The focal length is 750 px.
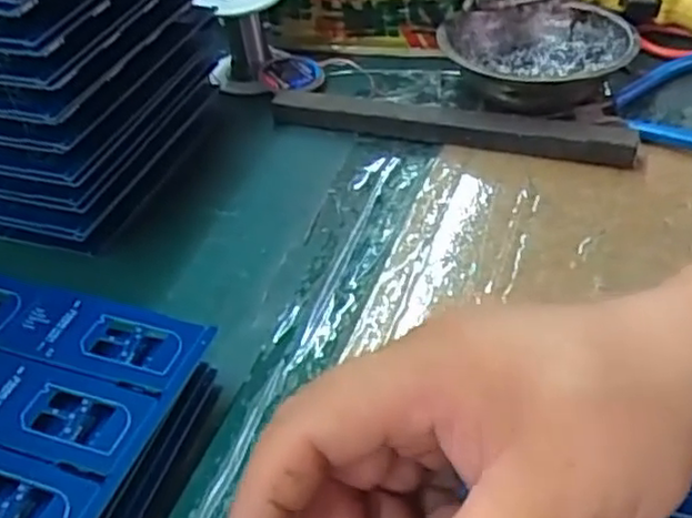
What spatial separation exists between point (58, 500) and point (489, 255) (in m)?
0.234

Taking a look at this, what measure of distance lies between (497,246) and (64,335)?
22.0 cm

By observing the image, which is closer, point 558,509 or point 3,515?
point 558,509

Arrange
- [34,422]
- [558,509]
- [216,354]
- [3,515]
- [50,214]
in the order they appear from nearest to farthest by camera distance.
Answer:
[558,509], [3,515], [34,422], [216,354], [50,214]

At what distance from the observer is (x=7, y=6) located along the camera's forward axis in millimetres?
333

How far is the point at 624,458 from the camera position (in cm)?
18.1

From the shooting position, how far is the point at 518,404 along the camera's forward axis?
7.23 inches

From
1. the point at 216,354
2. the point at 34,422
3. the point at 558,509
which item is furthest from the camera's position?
the point at 216,354

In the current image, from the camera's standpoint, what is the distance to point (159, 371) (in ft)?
1.083

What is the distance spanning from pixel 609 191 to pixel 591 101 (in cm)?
7.6

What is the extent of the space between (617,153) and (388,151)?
0.140 metres

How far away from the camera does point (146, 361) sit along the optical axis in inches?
13.22

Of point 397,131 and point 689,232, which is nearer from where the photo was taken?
point 689,232

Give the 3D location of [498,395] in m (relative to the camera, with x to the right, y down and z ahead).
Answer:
(0.037, 0.034, 0.185)

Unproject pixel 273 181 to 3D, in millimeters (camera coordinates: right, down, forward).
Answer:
(-46, -50, 478)

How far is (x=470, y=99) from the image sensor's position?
512 millimetres

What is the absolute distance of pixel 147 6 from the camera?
1.398 feet

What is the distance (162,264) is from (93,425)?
134 mm

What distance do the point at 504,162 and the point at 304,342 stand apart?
0.584 feet

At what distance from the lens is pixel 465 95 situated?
51.7 cm

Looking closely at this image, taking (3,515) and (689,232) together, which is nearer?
(3,515)

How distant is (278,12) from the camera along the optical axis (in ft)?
1.836

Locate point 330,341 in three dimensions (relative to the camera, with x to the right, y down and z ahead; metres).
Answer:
(-0.008, 0.040, 0.372)
